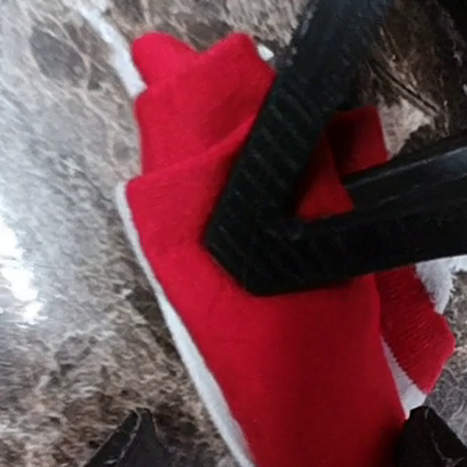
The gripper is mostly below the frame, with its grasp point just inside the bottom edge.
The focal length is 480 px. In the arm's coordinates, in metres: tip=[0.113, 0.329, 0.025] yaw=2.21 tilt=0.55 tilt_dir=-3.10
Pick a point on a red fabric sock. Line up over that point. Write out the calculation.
Red fabric sock: pixel (316, 369)
Going straight down, the gripper lands at: (279, 458)
Gap right in the picture ≈ 0.003 m
Gap up in the picture ≈ 0.024 m
Picture right, in the arm's axes = (cos(yaw), sin(yaw)) = (cos(2.21), sin(2.21)) = (-0.597, 0.803)
Picture up, in the arm's axes = (-sin(yaw), cos(yaw)) = (-0.803, -0.597)
Move = gap right * picture right + gap up * picture up = 0.003 * (-0.597, 0.803) + 0.024 * (-0.803, -0.597) = (-0.021, -0.012) m
New position = tip + move = (0.113, 0.329) + (-0.021, -0.012) = (0.092, 0.317) m
Distance to move = sqrt((-0.021)^2 + (-0.012)^2) = 0.024 m
Lined up already (within 0.02 m)? 0.024 >= 0.02, so no
